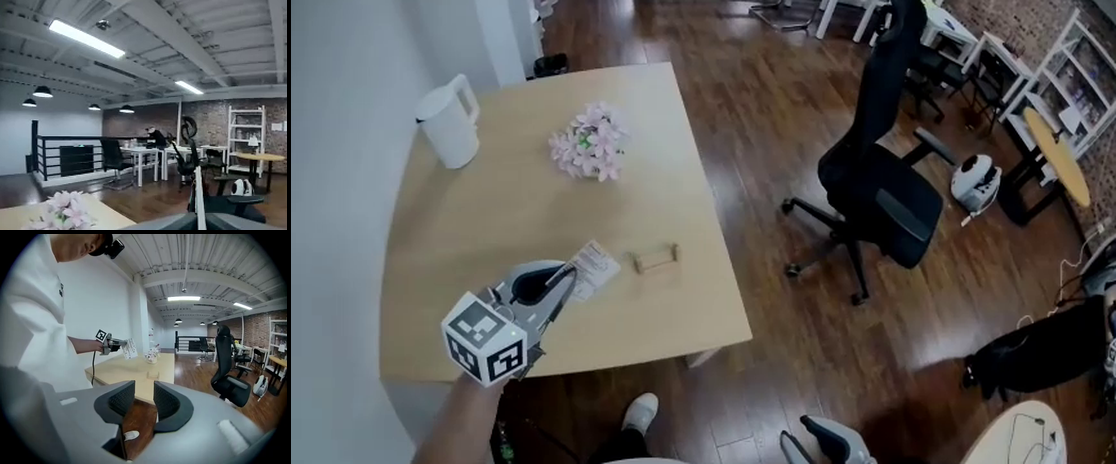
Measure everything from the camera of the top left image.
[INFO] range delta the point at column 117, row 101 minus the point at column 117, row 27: 3.5 meters
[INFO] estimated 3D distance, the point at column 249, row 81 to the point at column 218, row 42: 2.0 meters
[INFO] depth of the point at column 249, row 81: 3.8 meters
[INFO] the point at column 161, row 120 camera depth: 5.5 meters
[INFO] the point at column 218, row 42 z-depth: 2.6 meters
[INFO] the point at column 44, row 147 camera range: 3.0 meters
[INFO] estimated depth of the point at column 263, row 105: 3.2 meters
